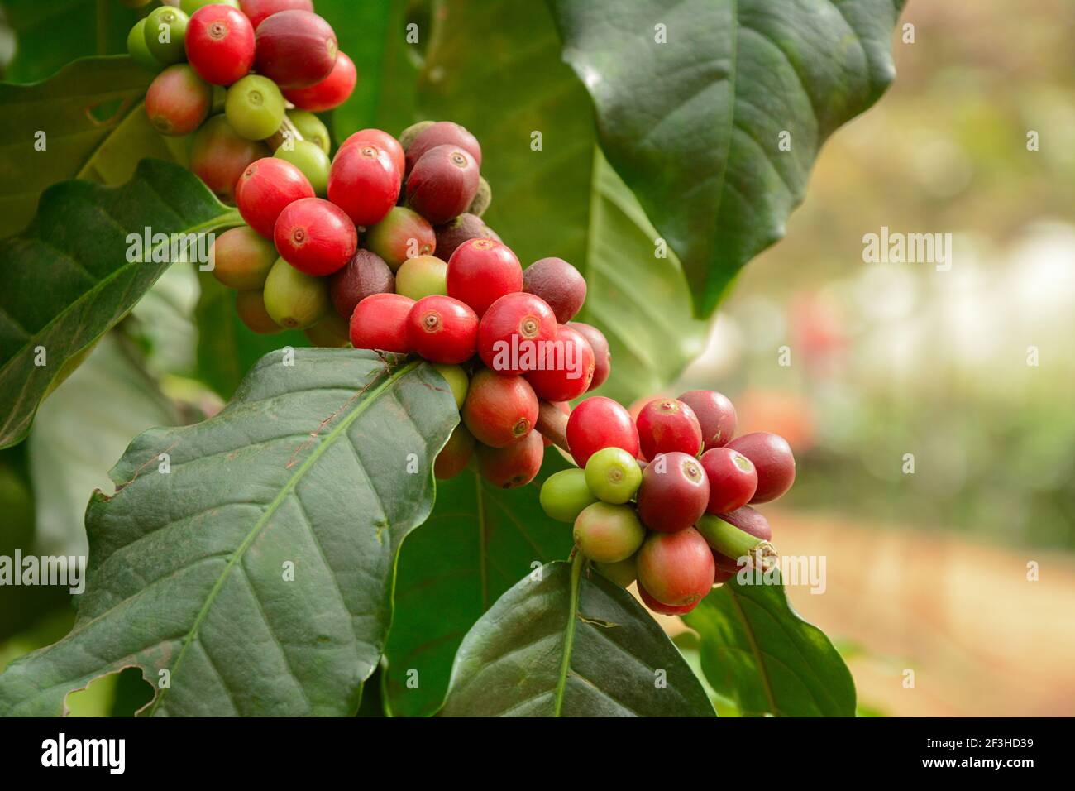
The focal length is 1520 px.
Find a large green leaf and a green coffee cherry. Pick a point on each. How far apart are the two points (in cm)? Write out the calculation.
Large green leaf: pixel (570, 654), depth ≈ 26.5 cm
Green coffee cherry: pixel (296, 297), depth ≈ 27.8 cm
Difference across the image ≈ 8.1 cm
Depth difference = 27.8 - 26.5 = 1.3 cm
Distance = √(difference across the image² + depth difference²) = √(8.1² + 1.3²) = 8.2 cm
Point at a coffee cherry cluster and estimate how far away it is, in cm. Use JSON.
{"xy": [666, 493], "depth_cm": 25.3}
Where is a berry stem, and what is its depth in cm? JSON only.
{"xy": [734, 540], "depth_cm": 26.2}
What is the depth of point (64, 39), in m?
0.38
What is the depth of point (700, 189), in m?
0.28
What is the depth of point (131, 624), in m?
0.25
